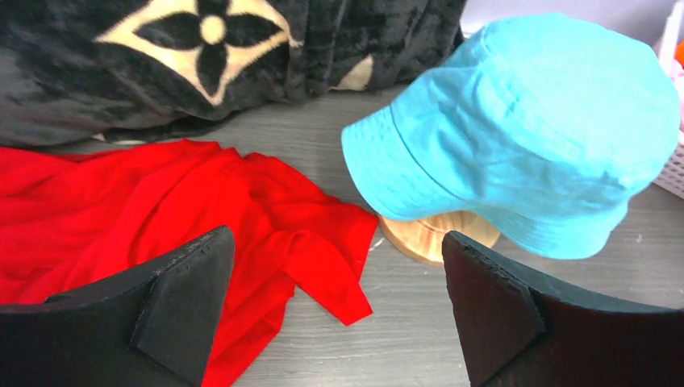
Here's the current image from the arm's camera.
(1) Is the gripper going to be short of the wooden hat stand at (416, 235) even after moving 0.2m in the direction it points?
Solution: No
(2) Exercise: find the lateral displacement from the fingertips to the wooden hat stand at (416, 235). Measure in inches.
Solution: Right 3.2in
